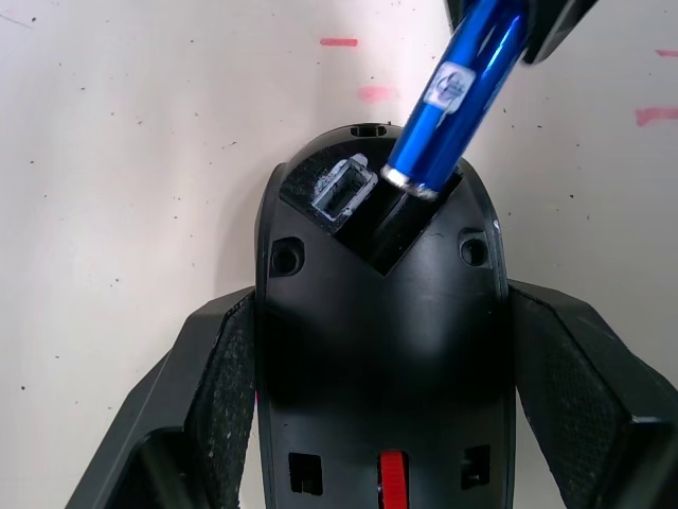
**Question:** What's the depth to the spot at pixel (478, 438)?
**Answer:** 8.3 cm

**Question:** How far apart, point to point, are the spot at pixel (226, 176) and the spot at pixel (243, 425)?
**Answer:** 7.1 cm

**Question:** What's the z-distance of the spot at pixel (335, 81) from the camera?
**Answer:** 12.6 cm

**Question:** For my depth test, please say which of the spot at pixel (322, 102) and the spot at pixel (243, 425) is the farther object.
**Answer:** the spot at pixel (322, 102)

